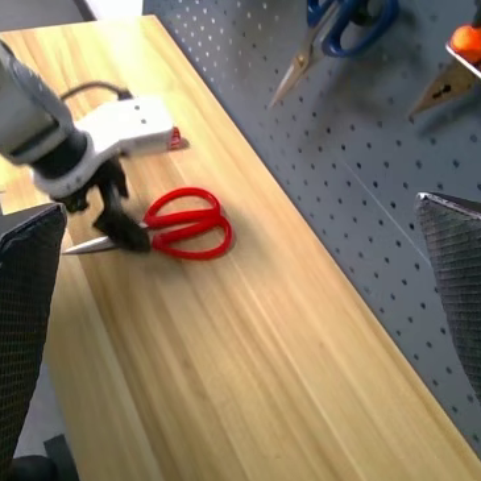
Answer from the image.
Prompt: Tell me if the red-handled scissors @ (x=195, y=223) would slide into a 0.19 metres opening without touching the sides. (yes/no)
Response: yes

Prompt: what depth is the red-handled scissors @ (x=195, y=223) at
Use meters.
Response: 0.536

